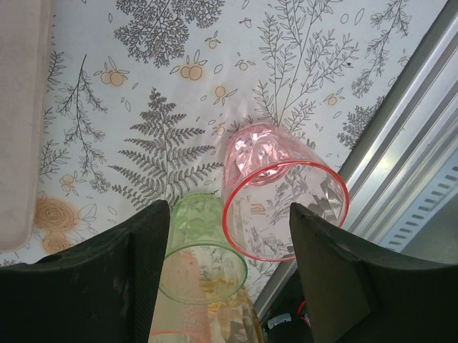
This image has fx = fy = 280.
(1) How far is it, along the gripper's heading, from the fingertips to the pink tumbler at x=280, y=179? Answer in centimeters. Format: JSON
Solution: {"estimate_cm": 8.7}
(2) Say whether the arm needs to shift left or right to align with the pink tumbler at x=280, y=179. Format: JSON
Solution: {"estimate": "right"}
